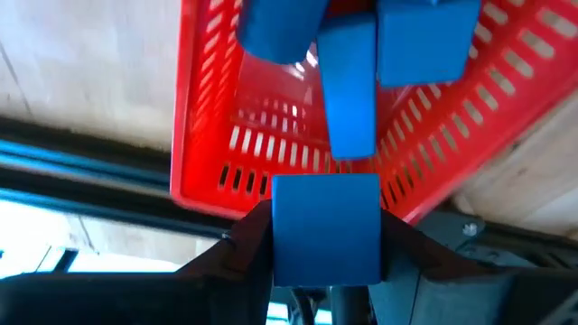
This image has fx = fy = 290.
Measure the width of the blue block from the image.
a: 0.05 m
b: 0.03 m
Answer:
b
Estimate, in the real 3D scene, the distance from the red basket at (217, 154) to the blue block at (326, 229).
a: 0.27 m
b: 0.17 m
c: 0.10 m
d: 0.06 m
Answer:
c
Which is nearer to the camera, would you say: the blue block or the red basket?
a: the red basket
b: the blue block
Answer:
b
